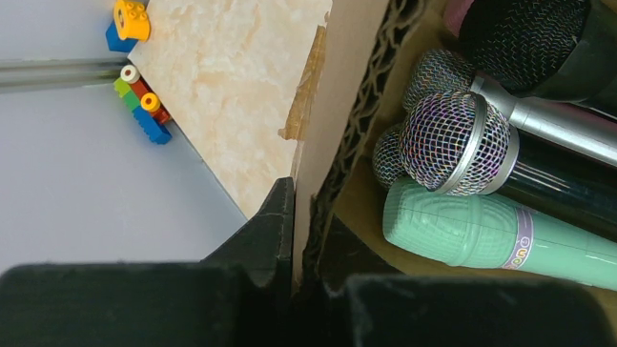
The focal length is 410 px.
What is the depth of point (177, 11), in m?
0.559
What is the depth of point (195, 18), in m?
0.543
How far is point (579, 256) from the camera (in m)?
0.207
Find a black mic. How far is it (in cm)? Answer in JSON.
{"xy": [545, 39], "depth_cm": 15.5}
